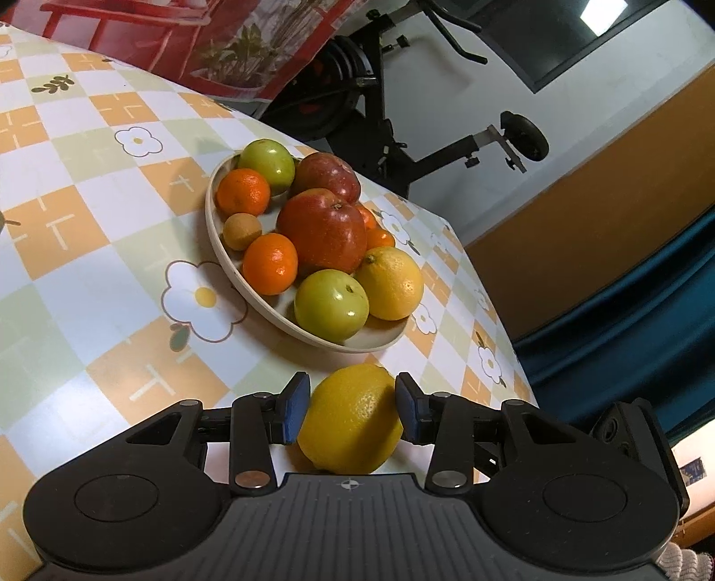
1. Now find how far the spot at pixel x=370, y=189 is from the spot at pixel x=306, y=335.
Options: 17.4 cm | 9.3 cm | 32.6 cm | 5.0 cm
32.6 cm
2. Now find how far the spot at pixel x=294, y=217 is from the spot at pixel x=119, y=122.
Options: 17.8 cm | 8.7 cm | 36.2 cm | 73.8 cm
17.8 cm
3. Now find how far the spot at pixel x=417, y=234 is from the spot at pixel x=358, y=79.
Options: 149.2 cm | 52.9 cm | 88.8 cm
88.8 cm
